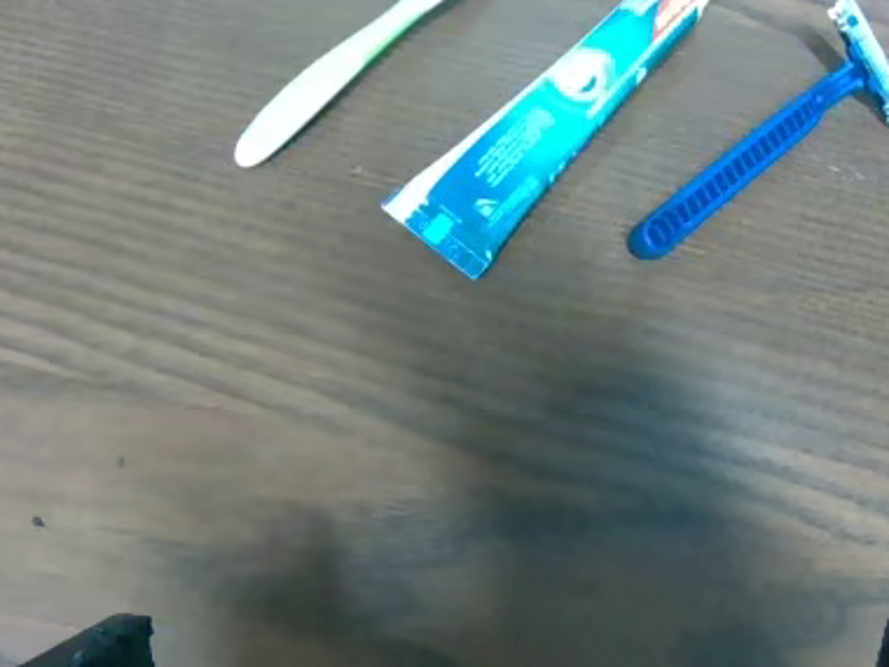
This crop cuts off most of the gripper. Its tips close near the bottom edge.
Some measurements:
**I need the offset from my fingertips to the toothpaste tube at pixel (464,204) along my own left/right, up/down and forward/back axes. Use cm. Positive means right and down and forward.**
[-1.0, -2.5, 13.7]

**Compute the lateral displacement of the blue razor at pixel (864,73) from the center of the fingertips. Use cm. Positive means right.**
11.6

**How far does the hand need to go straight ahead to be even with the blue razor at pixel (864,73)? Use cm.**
19.1

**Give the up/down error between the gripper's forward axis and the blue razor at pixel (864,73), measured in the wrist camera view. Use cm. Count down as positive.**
-5.5

